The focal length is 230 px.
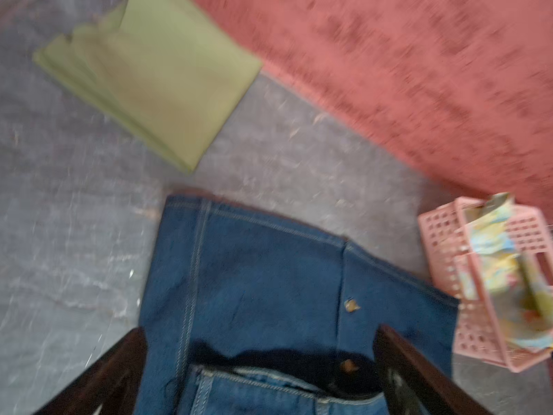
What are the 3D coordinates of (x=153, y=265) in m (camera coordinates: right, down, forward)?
(-0.136, 0.060, 0.247)

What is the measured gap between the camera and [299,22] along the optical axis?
1.221 feet

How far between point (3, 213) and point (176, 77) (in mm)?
233

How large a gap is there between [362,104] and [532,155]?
34.7 cm

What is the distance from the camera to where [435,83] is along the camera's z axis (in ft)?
1.349

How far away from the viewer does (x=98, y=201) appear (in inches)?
9.55

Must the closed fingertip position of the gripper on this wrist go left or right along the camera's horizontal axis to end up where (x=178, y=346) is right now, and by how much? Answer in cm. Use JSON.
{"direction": "left", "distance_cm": 9.7}

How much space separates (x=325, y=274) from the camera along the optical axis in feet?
1.154

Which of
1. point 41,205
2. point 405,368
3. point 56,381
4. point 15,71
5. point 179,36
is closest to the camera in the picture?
point 405,368

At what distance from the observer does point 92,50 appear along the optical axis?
0.821ft

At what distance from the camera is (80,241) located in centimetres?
22.5

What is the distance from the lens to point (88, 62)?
24.4cm

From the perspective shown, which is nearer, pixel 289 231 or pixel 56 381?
pixel 56 381

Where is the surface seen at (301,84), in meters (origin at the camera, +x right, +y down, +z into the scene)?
(0.047, -0.227, 0.464)

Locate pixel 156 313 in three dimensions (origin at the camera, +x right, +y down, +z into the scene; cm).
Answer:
(-12.6, 10.4, 23.6)

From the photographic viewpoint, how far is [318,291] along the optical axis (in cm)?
33.9

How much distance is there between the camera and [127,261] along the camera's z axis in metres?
0.241

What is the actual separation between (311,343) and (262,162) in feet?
0.814

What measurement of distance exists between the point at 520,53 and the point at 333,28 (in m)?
0.262

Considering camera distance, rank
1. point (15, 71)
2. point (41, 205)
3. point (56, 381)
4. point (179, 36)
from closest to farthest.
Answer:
1. point (56, 381)
2. point (41, 205)
3. point (15, 71)
4. point (179, 36)

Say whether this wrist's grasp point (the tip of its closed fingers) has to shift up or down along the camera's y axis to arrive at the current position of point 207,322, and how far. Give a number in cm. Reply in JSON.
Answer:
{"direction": "down", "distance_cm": 7.1}

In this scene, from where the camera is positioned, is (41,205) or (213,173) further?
(213,173)

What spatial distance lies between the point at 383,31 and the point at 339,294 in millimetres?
374

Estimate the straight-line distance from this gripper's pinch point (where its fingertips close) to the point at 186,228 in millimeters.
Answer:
203

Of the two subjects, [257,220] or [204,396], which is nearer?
[204,396]

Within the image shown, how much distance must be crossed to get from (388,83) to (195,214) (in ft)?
1.292

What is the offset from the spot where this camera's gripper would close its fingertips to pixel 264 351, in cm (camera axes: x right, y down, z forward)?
(-0.9, 11.1, 18.4)
